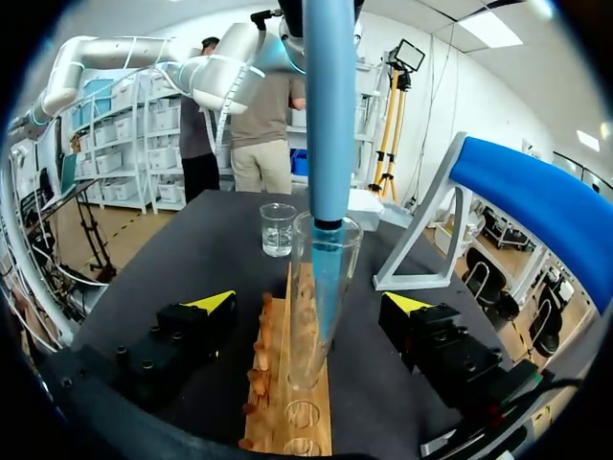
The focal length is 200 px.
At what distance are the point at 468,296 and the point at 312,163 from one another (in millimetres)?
420

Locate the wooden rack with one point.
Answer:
(287,403)

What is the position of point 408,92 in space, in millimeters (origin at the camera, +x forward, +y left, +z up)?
(1793, -1147, 1541)

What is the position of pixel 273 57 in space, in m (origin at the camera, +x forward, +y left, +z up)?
(0.216, 0.054, 0.244)

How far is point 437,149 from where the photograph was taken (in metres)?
2.116

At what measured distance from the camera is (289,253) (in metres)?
0.380

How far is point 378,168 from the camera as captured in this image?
1.592 metres

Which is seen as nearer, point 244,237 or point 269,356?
point 269,356

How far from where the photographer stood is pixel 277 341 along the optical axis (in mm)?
202

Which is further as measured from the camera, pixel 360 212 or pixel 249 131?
pixel 249 131

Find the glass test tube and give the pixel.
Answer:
[323, 287]

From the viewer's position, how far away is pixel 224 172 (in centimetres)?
172.2

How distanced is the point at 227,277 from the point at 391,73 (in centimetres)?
186.2

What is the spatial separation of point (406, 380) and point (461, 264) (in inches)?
81.32

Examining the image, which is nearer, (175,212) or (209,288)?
(209,288)

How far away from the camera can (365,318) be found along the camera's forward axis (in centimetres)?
26.0

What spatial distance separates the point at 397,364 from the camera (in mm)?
190

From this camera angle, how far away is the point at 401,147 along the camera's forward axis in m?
2.115

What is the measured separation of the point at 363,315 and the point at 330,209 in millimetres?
255
